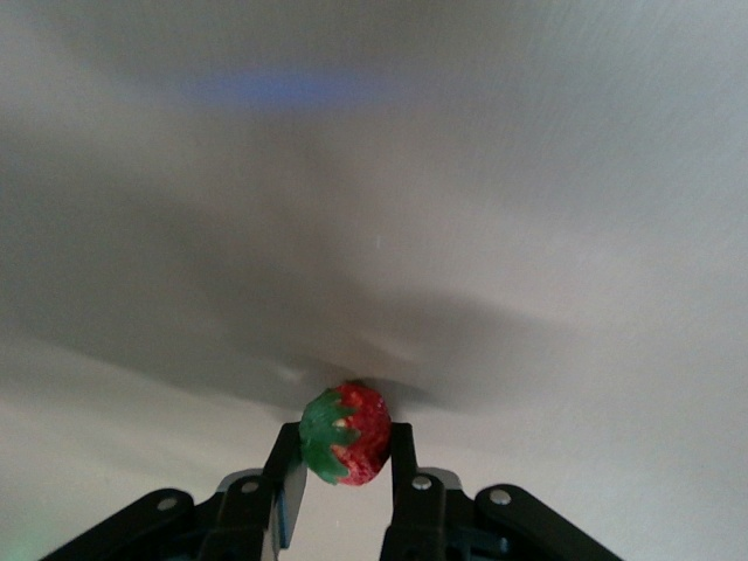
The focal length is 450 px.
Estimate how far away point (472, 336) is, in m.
0.141
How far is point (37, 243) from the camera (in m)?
0.135
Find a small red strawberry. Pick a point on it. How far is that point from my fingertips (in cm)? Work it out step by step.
Where the fingertips would meet: pixel (347, 447), depth: about 16.4 cm
Small red strawberry: pixel (346, 423), depth: about 14.6 cm
Ahead = object depth - fingertip depth = 14.6 - 16.4 = -1.8 cm
Right of the fingertips: about 0.1 cm
Down from the fingertips: about -1.4 cm
Total distance = sqrt(ahead^2 + right^2 + down^2) = sqrt((-1.8)^2 + 0.1^2 + (-1.4)^2) = 2.3 cm
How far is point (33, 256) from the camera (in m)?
0.137
